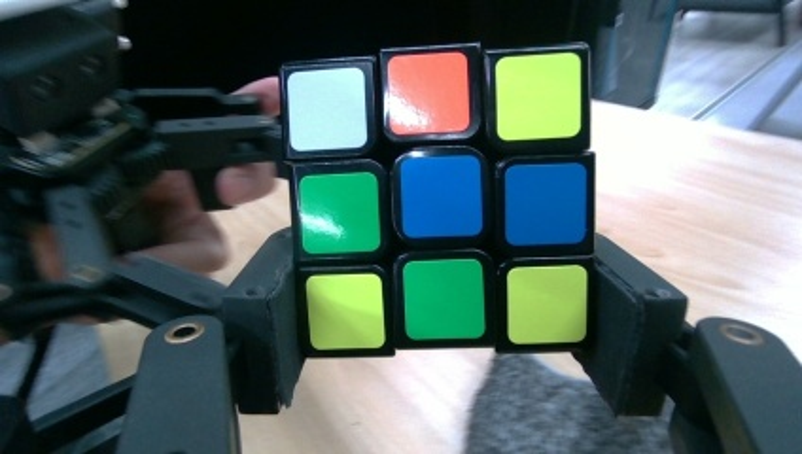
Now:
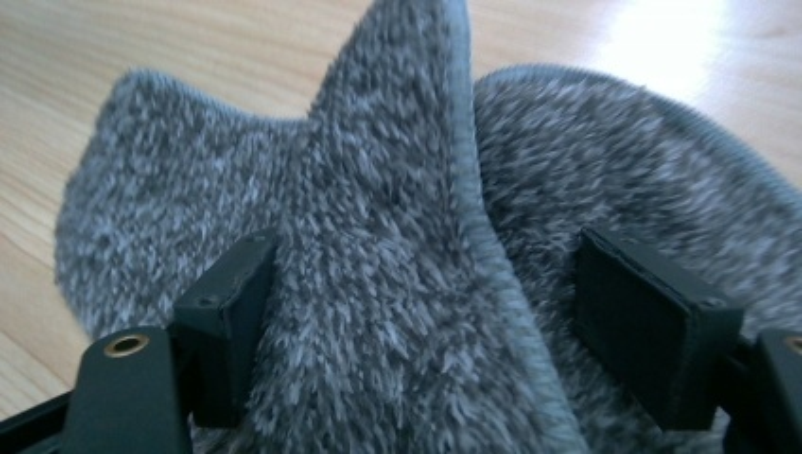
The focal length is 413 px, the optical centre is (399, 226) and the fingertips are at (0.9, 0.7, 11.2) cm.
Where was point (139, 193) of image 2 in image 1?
[516, 416]
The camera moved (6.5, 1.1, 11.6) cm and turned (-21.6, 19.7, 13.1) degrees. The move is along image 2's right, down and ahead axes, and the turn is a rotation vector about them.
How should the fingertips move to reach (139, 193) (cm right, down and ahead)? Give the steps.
Match in image 1: (516, 416)
Lens distortion: small
Without the rotation = (516, 416) rotated by (21.6, -19.7, -13.1) degrees = (385, 232)
Parallax in x = 385 − 139 = 246 px
Pixels from centre = 385 − 399 = -14 px
Depth = (focal length × move right − pixels from centre × move ahead) / parallax = (413 × 6.5 − (-14) × 11.6) / 246 = (2684.5 − (-162.4)) / 246 = 2846.9 / 246 = 11.6 cm
Right of the camera = (x − centre x) × depth / focal length = (139 − 399) × 11.6 / 413 = -7.3 cm
Down from the camera = (y − centre y) × depth / focal length = (193 − 226) × 11.6 / 413 = -0.9 cm
From the fingertips = (right, down, depth) − fingertips = (-7.3, -0.9, 11.6) − (0.9, 0.7, 11.2) = (-8.2, -1.6, 0.4) cm
Between the fingers? no
